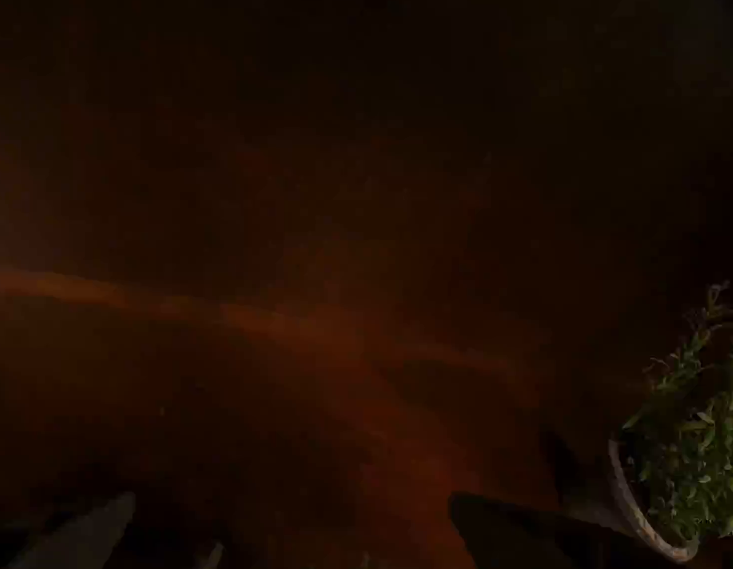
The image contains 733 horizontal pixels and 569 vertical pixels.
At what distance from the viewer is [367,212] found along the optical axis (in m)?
0.280

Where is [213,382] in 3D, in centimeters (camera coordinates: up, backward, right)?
(-5.2, -25.5, -8.3)

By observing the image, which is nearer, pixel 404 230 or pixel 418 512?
pixel 418 512

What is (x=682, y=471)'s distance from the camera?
0.267 metres

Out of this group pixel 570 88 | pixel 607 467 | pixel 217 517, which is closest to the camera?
pixel 217 517

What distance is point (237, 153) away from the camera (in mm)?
232

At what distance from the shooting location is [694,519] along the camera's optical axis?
10.69 inches

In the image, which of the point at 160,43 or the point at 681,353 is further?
the point at 681,353

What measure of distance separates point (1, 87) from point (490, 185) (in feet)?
0.811

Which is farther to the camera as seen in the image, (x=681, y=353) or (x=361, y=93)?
(x=681, y=353)

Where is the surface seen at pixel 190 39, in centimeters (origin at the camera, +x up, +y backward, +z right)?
(10.0, -19.1, -6.8)

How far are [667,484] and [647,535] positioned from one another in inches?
1.29

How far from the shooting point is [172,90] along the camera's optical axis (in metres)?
0.203

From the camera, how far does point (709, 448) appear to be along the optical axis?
251 millimetres

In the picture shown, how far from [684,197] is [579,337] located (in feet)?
0.478

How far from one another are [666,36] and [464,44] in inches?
4.41

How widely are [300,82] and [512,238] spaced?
17.4 cm

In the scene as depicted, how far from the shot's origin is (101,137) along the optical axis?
205mm

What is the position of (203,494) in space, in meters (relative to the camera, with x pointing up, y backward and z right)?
(-0.097, -0.207, -0.074)

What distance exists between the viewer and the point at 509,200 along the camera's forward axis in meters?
0.302

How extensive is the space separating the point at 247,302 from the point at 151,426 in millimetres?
107

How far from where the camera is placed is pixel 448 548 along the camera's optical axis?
0.260 m

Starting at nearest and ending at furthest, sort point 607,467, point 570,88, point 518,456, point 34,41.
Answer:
point 34,41 < point 570,88 < point 607,467 < point 518,456
